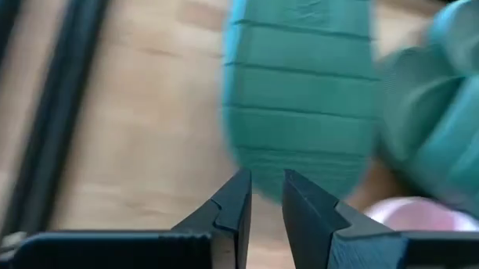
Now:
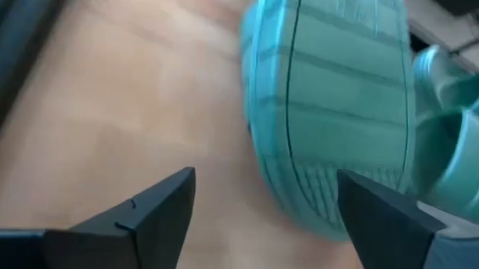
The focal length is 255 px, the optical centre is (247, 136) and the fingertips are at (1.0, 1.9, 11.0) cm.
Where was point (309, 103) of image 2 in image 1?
[261, 105]
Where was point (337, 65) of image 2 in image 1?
[289, 68]
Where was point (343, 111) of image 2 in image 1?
[295, 108]
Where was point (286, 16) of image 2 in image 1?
[240, 35]
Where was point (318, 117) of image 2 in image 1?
[272, 112]
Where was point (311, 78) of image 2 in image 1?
[263, 83]
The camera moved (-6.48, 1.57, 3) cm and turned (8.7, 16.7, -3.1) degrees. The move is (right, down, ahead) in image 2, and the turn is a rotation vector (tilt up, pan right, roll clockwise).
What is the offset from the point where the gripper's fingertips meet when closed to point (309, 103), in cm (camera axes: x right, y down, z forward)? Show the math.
In image 1: (261, 105)
Lens distortion: small
Corrected for the turn = (261, 105) rotated by (-8.7, -16.7, 3.1) degrees = (186, 143)
Parallax in x = 186 - 309 = -123 px
Pixels from centre = 186 - 247 = -61 px
Depth = (focal length * move right - pixels from centre * move ahead) / parallax = (255 * (-6.48) - (-61) * 3) / (-123) = (-1652.4 - (-183)) / (-123) = -1469.4 / (-123) = 11.9 cm
Right of the camera = (x - centre x) * depth / focal length = (309 - 247) * 11.9 / 255 = 2.9 cm
Down from the camera = (y - centre y) * depth / focal length = (103 - 136) * 11.9 / 255 = -1.5 cm
From the fingertips = (right, down, depth) - fingertips = (2.9, -1.5, 11.9) - (1.0, 1.9, 11.0) = (1.9, -3.4, 0.9) cm
Between the fingers? no
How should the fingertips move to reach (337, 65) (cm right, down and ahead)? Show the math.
In image 1: (289, 68)
Lens distortion: small
Corrected for the turn = (289, 68) rotated by (-8.7, -16.7, 3.1) degrees = (216, 109)
Parallax in x = 216 - 337 = -121 px
Pixels from centre = 216 - 247 = -31 px
Depth = (focal length * move right - pixels from centre * move ahead) / parallax = (255 * (-6.48) - (-31) * 3) / (-121) = (-1652.4 - (-93)) / (-121) = -1559.4 / (-121) = 12.9 cm
Right of the camera = (x - centre x) * depth / focal length = (337 - 247) * 12.9 / 255 = 4.6 cm
Down from the camera = (y - centre y) * depth / focal length = (65 - 136) * 12.9 / 255 = -3.6 cm
From the fingertips = (right, down, depth) - fingertips = (4.6, -3.6, 12.9) - (1.0, 1.9, 11.0) = (3.6, -5.5, 1.9) cm
Between the fingers? no
